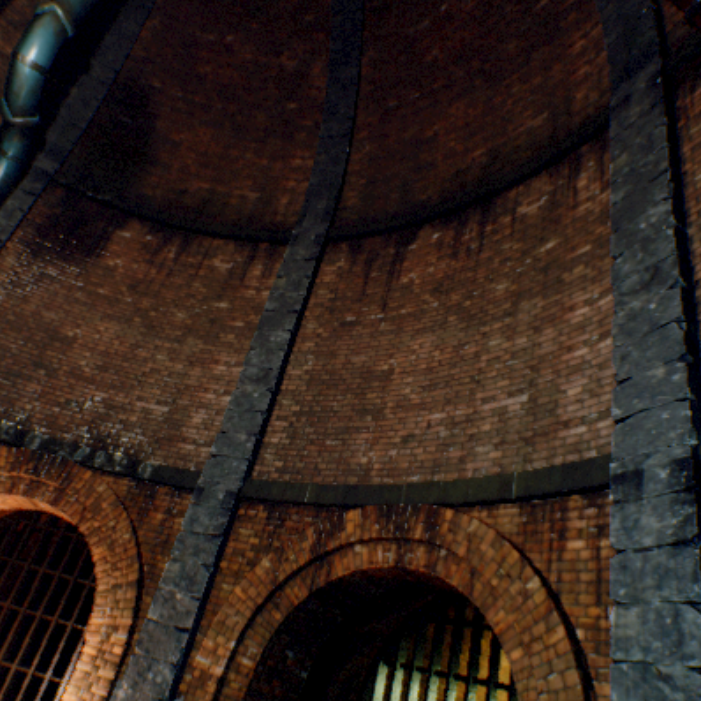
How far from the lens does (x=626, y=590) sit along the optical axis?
163 inches

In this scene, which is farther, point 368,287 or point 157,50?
point 157,50

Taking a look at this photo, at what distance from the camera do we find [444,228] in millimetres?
9224

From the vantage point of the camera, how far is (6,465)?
7.90 metres

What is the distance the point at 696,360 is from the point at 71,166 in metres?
11.0

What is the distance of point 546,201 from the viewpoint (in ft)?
26.0

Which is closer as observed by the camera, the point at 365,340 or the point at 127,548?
the point at 127,548

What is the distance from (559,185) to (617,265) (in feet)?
7.70

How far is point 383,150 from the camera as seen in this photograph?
36.4 ft

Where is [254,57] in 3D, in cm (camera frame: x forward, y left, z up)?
(1237, 212, 625)

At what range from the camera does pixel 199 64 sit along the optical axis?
40.4 feet

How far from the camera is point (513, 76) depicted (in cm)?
985

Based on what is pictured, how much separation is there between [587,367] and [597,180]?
275cm

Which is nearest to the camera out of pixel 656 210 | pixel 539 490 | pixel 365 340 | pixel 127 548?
pixel 539 490

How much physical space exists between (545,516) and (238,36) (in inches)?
461

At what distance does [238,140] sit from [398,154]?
3546 mm

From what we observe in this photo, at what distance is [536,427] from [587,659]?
2.26m

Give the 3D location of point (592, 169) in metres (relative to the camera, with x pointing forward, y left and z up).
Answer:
(7.51, -3.01, 2.24)

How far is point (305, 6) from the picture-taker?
12.3m

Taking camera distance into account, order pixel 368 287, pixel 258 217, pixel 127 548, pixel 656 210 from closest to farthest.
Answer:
pixel 656 210
pixel 127 548
pixel 368 287
pixel 258 217

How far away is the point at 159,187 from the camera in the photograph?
11.4 metres

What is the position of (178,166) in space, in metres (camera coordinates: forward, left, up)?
(11.70, 3.61, 3.79)
